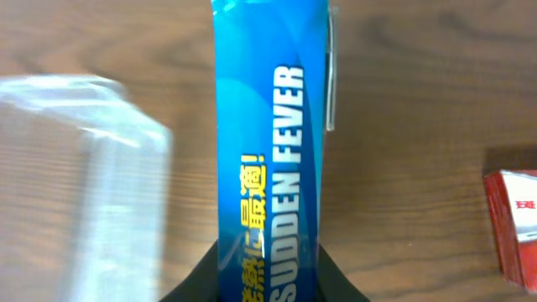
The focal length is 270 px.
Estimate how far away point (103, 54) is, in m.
0.331
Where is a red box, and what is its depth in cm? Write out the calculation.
Location: (509, 184)
Edges: (510, 171), (510, 280)
Apparent size = 280 - 171 = 109 px
Real size ≈ 8.6 cm
Distance = focal length × real size / apparent size = 270 × 8.6 / 109 = 21.3 cm
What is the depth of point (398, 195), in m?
0.246
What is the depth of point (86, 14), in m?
0.346
